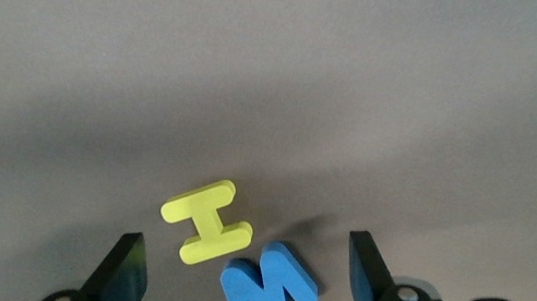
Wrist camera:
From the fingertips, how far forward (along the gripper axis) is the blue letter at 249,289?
1.3 cm
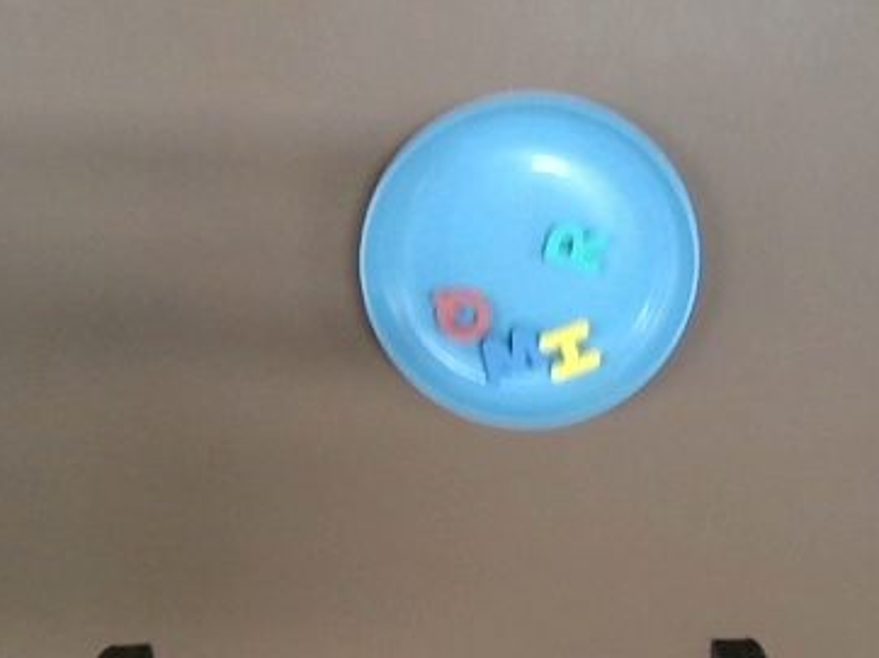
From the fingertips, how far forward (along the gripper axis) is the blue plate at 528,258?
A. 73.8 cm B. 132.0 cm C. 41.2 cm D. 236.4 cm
C.
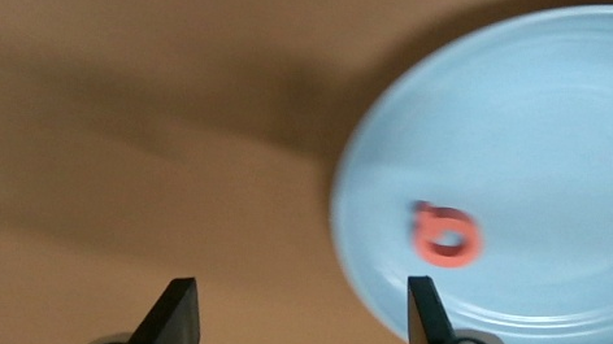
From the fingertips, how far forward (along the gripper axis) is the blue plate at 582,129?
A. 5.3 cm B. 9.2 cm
A.
